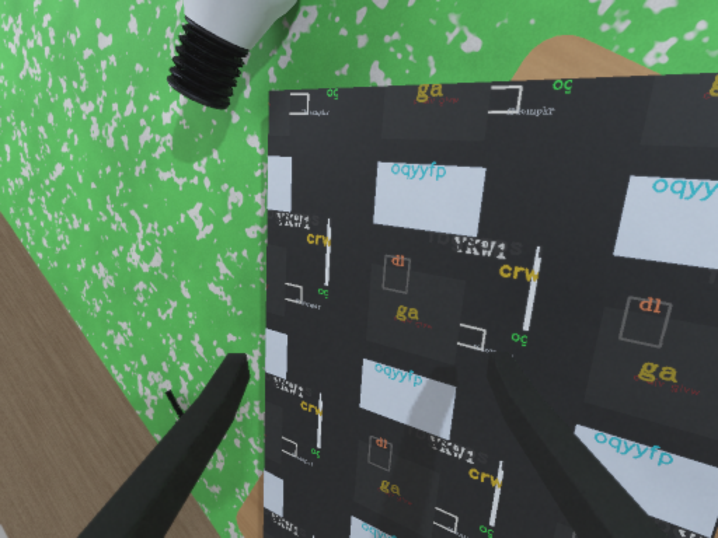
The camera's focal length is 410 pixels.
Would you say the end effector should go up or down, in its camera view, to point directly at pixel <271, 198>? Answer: Head up to aim at pixel <271, 198>.
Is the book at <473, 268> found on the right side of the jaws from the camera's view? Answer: Yep.
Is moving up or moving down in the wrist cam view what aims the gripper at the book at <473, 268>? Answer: In the picture, up.
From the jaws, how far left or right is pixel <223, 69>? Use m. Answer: 0.056 m to the left.
